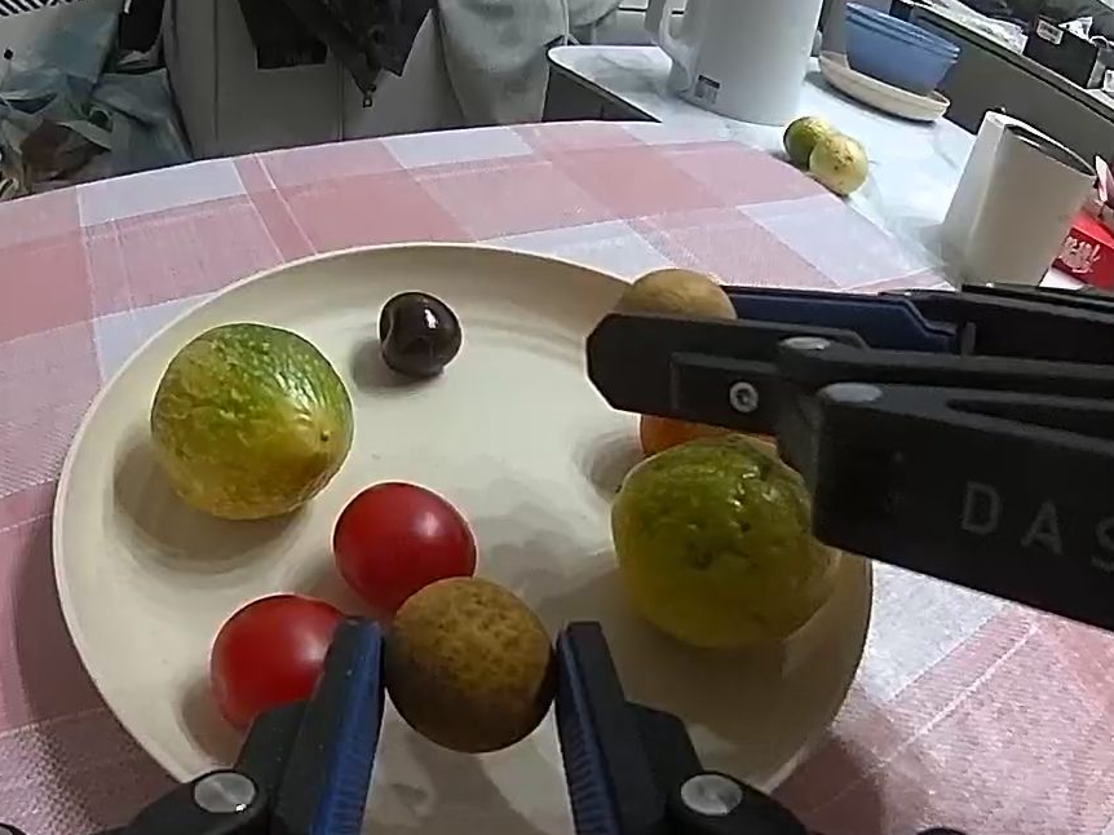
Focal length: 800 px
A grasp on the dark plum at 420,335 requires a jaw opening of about 2.6 cm.
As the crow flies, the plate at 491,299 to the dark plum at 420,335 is 3.9 cm.
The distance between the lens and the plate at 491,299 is 26.5 cm.
